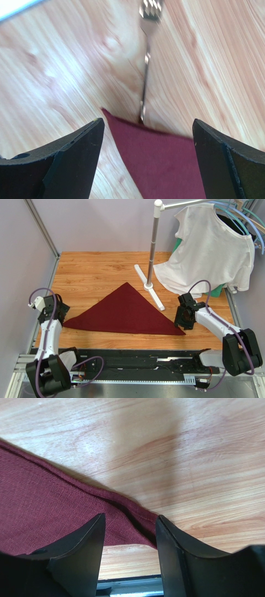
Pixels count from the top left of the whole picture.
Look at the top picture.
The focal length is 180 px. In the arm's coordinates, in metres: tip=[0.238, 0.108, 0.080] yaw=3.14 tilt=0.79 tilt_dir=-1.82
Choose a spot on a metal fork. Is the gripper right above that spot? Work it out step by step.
Metal fork: at (146, 62)
Where the gripper would land: (134, 109)
Error right in the image ~ 0.014 m
Error up in the image ~ 0.057 m
Image right, in the arm's axes = (cos(yaw), sin(yaw)) = (cos(3.14), sin(3.14)) = (-1.000, 0.002)
Image up, in the arm's axes = (-sin(yaw), cos(yaw)) = (-0.002, -1.000)
Move = error right * image right + error up * image up = 0.014 * (-1.000, 0.002) + 0.057 * (-0.002, -1.000) = (-0.014, -0.057) m
Goal = tip + move = (0.238, 0.108) + (-0.014, -0.057) = (0.224, 0.051) m
Length of the move = sqrt((-0.014)**2 + (-0.057)**2) = 0.059 m
Lined up (within 0.02 m)? 0.059 >= 0.02, so no
